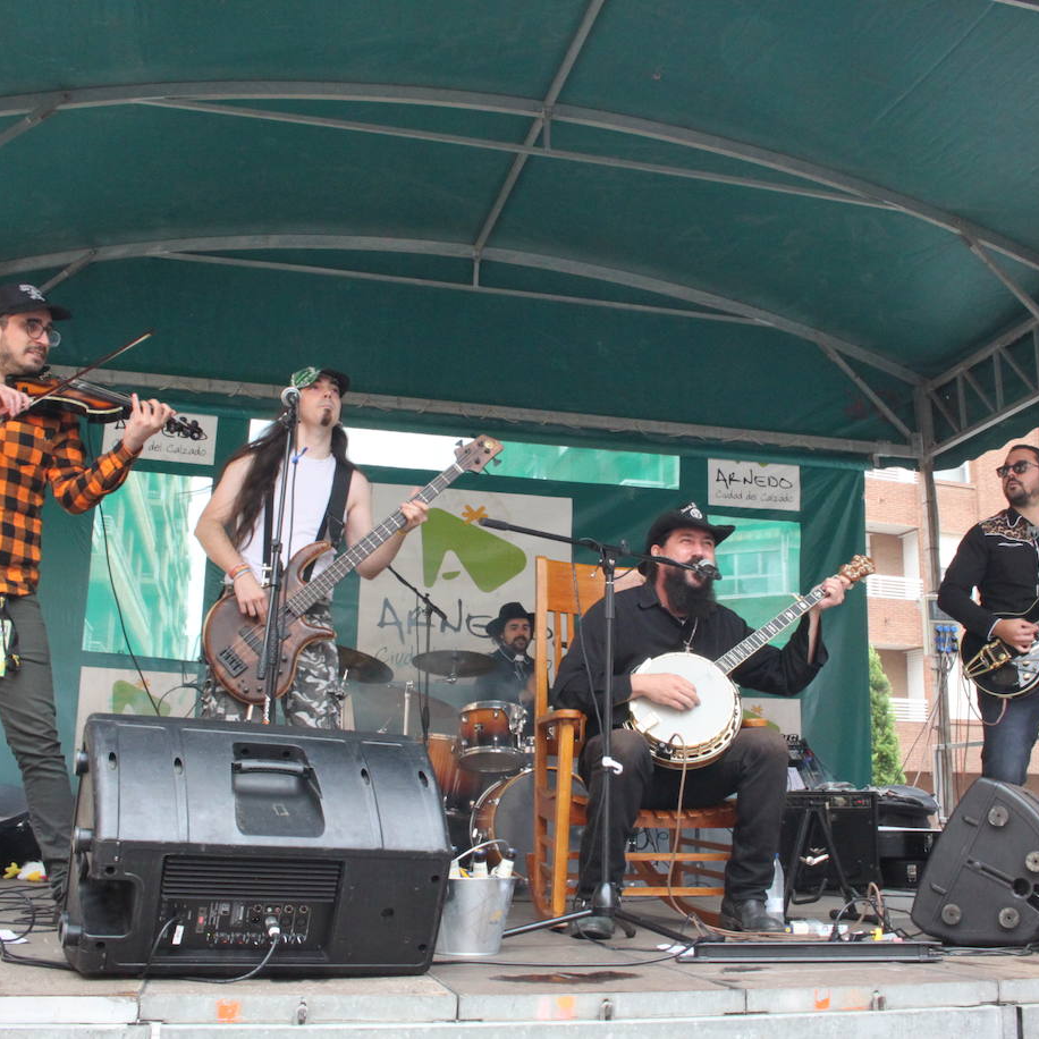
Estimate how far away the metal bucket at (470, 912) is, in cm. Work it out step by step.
Edge pixels: (474, 877), (474, 958)
True span ≈ 21.2 cm
Apparent span = 958 − 877 = 81 px
Focal length ≈ 1200 px
Depth = focal length × true span / apparent span = 1200 × 21.2 / 81 = 314.1 cm
